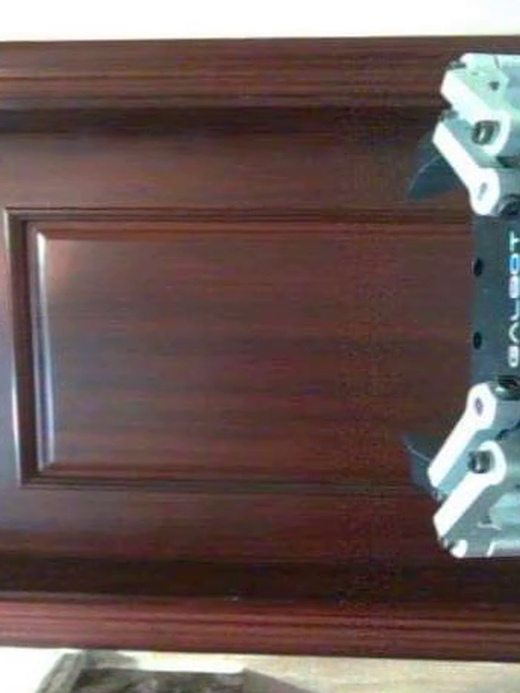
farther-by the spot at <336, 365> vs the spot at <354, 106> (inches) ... 5.7
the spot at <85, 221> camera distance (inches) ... 28.9
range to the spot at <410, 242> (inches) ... 28.6
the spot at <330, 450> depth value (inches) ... 30.5
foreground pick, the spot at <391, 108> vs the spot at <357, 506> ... spot at <391, 108>
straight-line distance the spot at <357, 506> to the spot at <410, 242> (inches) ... 16.3
